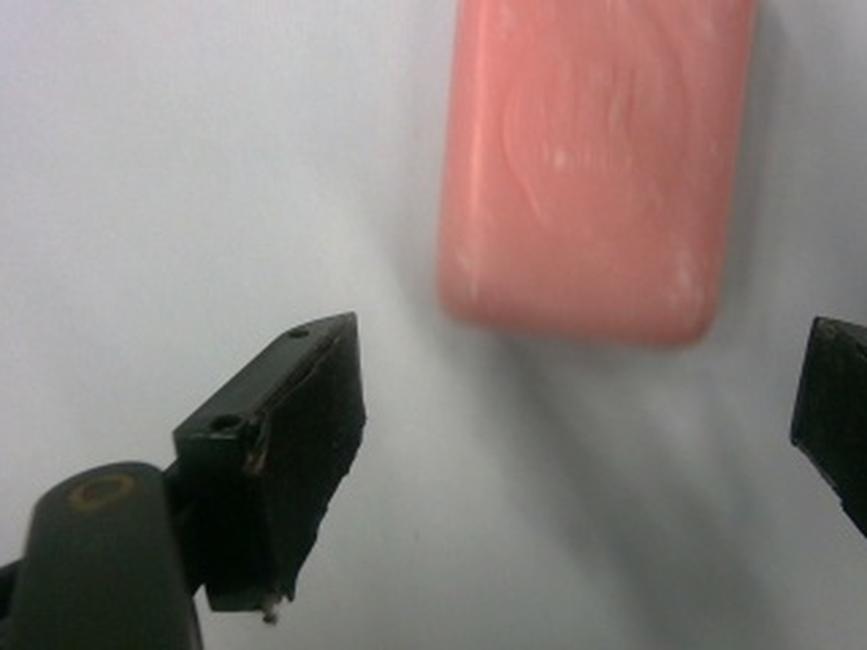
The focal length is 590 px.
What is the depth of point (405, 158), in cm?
13.4
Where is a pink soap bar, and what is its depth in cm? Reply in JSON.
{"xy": [597, 106], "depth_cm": 10.3}
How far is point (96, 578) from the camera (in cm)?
5.0
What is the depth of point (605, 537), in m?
0.144
